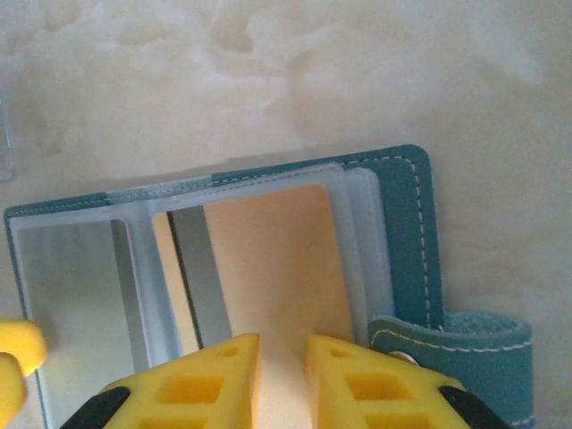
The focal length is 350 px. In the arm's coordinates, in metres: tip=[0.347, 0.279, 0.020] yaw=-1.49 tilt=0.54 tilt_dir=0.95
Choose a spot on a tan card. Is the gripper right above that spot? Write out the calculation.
Tan card: pixel (268, 268)
Where the gripper would land: (290, 348)
Error right in the picture ≈ -0.005 m
Error up in the picture ≈ 0.022 m
Picture right, in the arm's axes = (cos(yaw), sin(yaw)) = (cos(-1.49), sin(-1.49)) = (0.081, -0.997)
Picture up, in the arm's axes = (-sin(yaw), cos(yaw)) = (0.997, 0.081)
Move = error right × picture right + error up × picture up = -0.005 × (0.081, -0.997) + 0.022 × (0.997, 0.081) = (0.022, 0.007) m
Goal = tip + move = (0.347, 0.279) + (0.022, 0.007) = (0.369, 0.286) m
Distance to move = √(0.022² + 0.007²) = 0.023 m
Lined up (within 0.02 m)? 0.023 ≥ 0.02, so no
